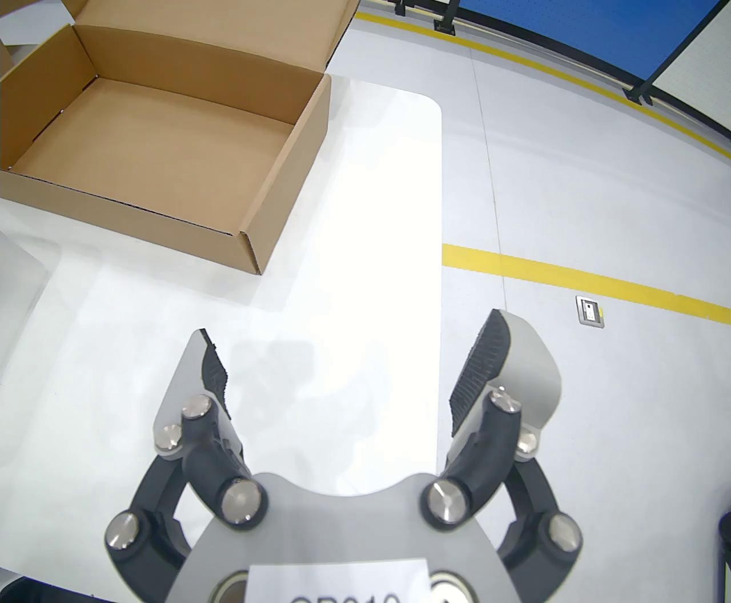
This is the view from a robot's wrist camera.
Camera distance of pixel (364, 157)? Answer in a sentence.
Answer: Relative to the camera, pixel (364, 157) sits at a depth of 32.4 centimetres.
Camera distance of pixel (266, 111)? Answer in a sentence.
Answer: Relative to the camera, pixel (266, 111) sits at a depth of 32.4 centimetres.
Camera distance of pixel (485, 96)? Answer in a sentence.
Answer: Relative to the camera, pixel (485, 96) sits at a depth of 138.4 centimetres.
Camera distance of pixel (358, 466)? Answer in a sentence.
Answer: Relative to the camera, pixel (358, 466) sits at a depth of 21.7 centimetres.
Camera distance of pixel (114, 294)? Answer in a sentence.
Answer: Relative to the camera, pixel (114, 294) sits at a depth of 23.4 centimetres.
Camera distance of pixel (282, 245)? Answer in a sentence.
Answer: Relative to the camera, pixel (282, 245) sits at a depth of 27.1 centimetres.
